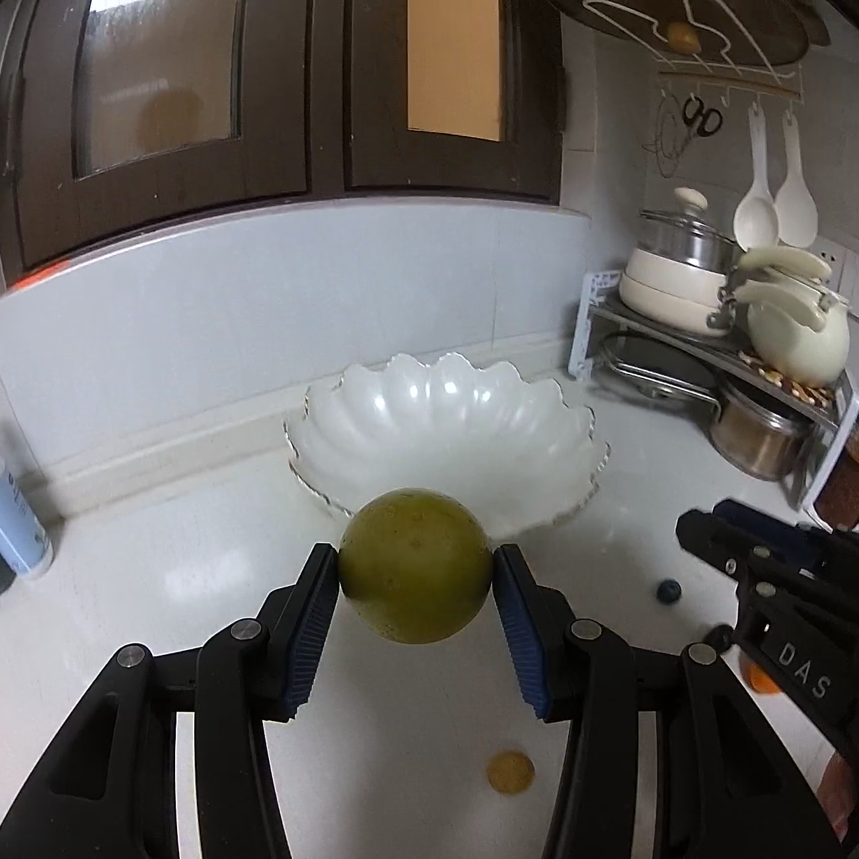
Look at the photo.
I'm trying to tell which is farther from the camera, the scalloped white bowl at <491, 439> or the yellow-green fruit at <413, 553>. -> The scalloped white bowl is the farther one.
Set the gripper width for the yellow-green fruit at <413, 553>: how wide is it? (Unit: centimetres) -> The yellow-green fruit at <413, 553>: about 4.1 centimetres.
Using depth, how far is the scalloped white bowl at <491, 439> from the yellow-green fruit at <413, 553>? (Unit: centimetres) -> I'd say 34.7 centimetres.
